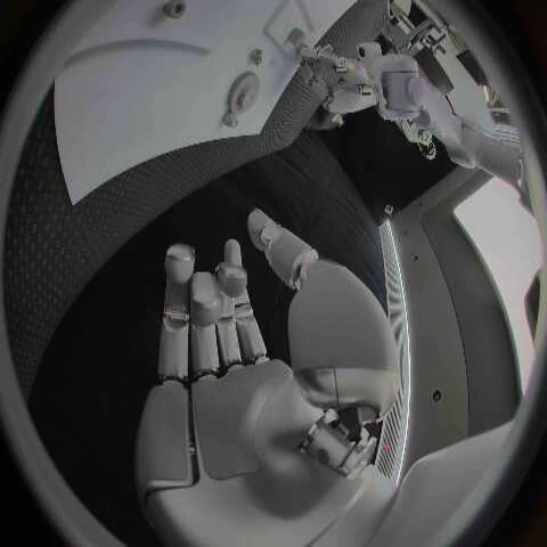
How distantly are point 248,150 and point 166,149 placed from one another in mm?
280

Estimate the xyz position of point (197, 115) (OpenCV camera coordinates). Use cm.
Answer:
(-9.5, -16.8, 15.1)

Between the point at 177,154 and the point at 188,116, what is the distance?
0.165 feet

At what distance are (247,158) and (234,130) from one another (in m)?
0.170

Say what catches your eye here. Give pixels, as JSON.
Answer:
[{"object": "board", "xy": [137, 114]}]

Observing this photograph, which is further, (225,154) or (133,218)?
(225,154)

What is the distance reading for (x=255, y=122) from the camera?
283mm

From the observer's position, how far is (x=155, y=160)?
0.477 ft

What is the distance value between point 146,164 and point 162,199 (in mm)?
84

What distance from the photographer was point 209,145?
0.727 feet

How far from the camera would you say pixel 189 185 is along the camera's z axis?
260 millimetres

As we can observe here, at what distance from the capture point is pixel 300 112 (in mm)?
431

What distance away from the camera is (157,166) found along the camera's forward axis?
157 mm

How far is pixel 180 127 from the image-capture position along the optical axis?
142 mm

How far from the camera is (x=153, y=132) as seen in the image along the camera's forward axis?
0.113m

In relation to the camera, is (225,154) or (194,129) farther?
(225,154)

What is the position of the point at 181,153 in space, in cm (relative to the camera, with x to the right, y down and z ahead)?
(-13.0, -14.3, 18.0)
